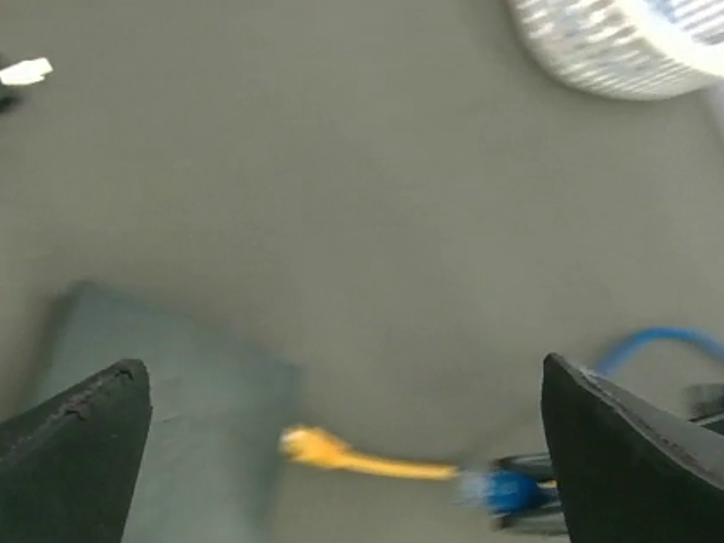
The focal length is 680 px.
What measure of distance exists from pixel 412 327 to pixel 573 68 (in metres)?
0.246

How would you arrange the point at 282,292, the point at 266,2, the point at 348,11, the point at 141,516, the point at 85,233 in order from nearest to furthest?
the point at 141,516
the point at 85,233
the point at 282,292
the point at 266,2
the point at 348,11

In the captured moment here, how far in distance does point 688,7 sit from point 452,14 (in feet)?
0.868

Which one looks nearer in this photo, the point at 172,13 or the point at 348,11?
the point at 172,13

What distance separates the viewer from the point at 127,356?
0.821ft

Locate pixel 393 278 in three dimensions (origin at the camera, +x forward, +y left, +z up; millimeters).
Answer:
(364, -16, -4)

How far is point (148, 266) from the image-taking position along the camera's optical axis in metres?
0.292

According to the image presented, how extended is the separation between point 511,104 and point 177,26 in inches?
9.07

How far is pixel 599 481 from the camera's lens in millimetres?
114

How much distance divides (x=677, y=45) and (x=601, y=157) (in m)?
0.093

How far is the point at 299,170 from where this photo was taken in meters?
0.351

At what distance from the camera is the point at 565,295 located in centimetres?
43.7

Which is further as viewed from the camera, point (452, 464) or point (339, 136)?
point (339, 136)

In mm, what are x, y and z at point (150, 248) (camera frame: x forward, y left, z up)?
(295, 93, 10)

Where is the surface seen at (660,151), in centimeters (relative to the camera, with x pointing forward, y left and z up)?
(55.2, -23.9, 9.6)

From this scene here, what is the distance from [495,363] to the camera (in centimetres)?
38.6

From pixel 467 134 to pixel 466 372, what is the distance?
153 millimetres

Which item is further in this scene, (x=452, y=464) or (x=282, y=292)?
(x=452, y=464)

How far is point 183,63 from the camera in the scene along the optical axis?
0.332 m

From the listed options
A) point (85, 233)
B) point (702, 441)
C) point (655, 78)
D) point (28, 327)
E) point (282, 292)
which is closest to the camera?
point (702, 441)

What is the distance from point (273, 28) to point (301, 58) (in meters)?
0.021

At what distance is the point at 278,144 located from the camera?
1.144ft

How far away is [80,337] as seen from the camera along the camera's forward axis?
0.795 ft
